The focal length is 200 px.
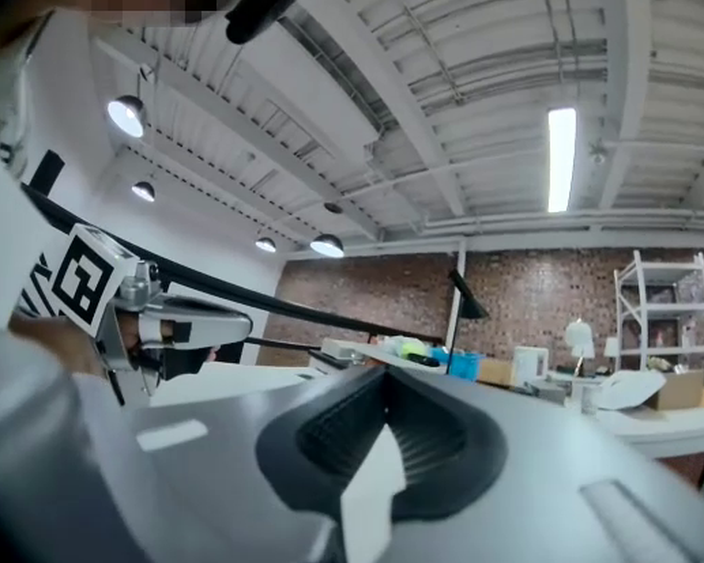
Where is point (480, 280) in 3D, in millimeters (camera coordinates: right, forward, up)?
(1795, 2551, -8)

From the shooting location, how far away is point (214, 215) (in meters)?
4.899

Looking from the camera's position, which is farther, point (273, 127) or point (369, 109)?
point (273, 127)

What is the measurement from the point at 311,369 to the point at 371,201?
3199 millimetres

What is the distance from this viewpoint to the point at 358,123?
164.4 centimetres

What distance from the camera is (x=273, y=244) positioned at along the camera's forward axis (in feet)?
16.603

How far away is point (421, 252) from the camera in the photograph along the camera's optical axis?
339.3cm

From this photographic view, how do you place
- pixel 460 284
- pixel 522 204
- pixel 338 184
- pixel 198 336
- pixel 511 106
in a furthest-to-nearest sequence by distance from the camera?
1. pixel 338 184
2. pixel 522 204
3. pixel 511 106
4. pixel 460 284
5. pixel 198 336

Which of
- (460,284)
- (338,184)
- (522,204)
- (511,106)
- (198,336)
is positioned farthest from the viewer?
(338,184)

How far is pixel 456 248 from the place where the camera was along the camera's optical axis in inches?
113.21

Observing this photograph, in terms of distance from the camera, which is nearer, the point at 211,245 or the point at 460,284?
the point at 460,284

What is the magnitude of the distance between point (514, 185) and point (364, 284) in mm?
3070

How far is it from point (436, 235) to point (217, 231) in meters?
5.318

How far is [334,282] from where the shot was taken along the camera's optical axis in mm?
4775

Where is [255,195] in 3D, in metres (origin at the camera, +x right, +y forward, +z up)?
(-2.206, 4.269, 1.886)

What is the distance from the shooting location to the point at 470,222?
247.1 centimetres

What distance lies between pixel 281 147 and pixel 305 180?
1.959 feet

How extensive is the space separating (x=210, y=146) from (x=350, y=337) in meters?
4.320

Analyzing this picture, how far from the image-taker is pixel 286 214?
15.674 feet

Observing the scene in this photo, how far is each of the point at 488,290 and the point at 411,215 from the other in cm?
161.1

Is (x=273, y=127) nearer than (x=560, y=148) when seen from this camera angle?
No

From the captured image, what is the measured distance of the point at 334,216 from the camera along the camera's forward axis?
430.6 centimetres

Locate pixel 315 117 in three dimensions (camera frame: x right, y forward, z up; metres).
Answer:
(-0.417, 1.701, 1.602)
